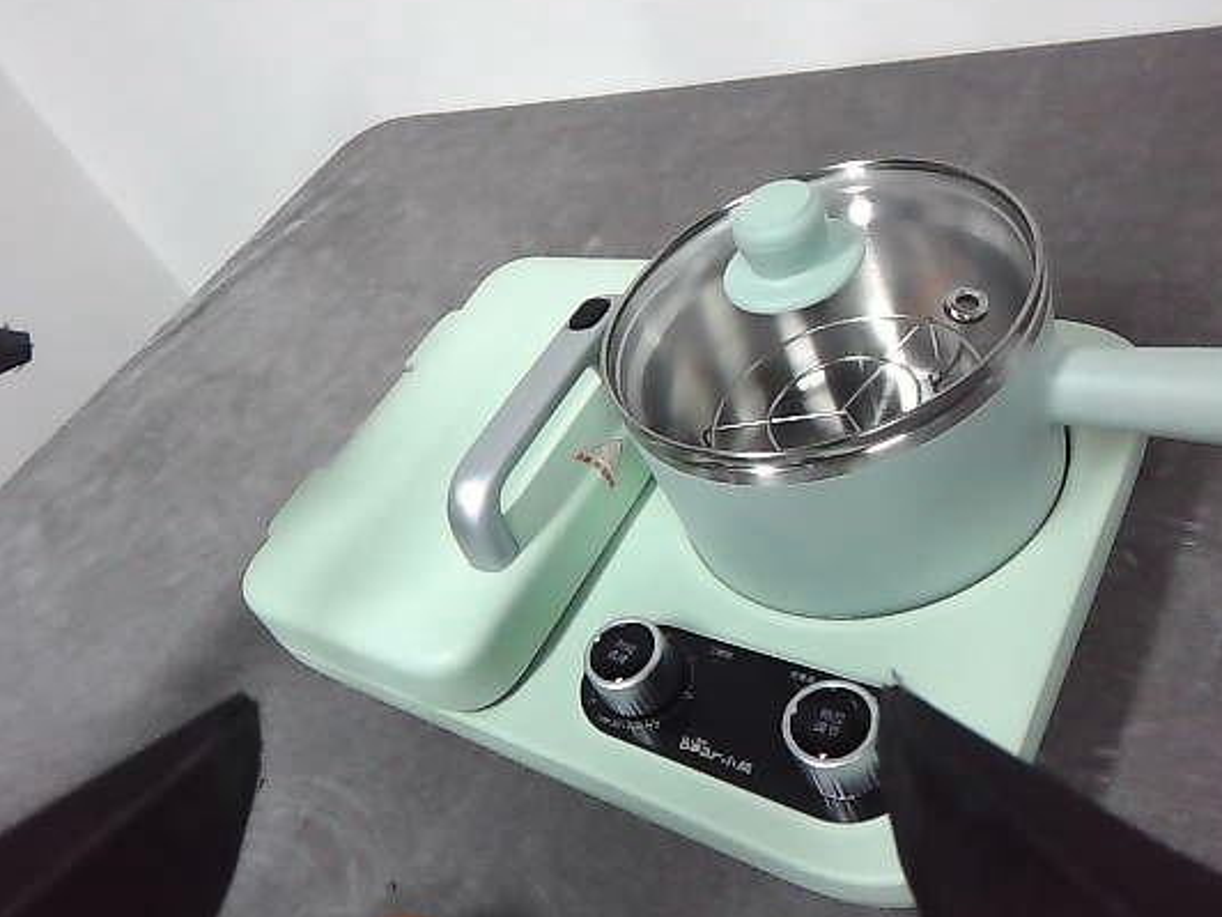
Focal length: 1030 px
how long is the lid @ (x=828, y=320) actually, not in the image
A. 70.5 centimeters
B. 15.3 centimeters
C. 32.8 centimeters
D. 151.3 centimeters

B

